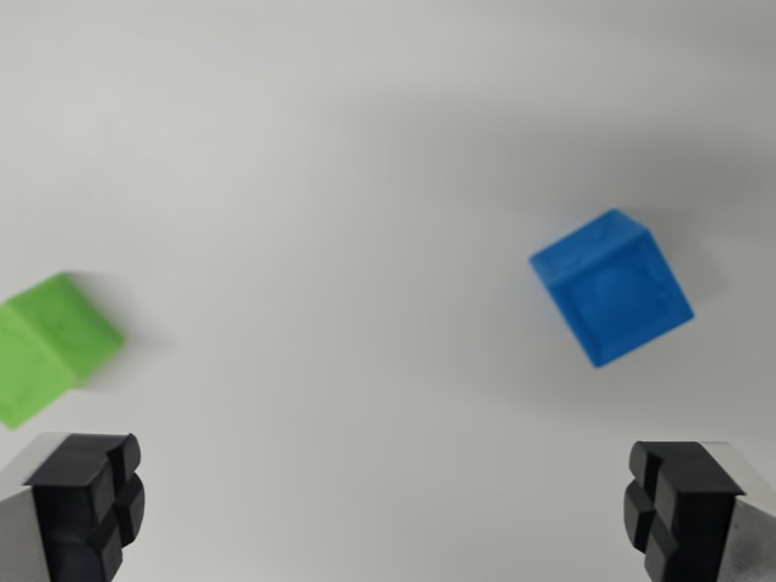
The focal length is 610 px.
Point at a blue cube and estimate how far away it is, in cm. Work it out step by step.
Position in the image: (612, 290)
Edge pixels: (579, 229), (646, 343)
Size in pixels = √((646 - 579)² + (343 - 229)²) = 132 px
Actual size ≈ 7.0 cm
Distance from the camera = focal length × actual size / size in pixels = 610 × 7.0 / 132 = 32.3 cm
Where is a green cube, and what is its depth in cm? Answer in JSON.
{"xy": [49, 344], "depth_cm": 31.8}
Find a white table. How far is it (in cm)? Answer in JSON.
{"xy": [340, 182], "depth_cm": 33.7}
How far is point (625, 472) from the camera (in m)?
0.39
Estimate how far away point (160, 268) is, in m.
0.35
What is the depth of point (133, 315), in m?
0.36
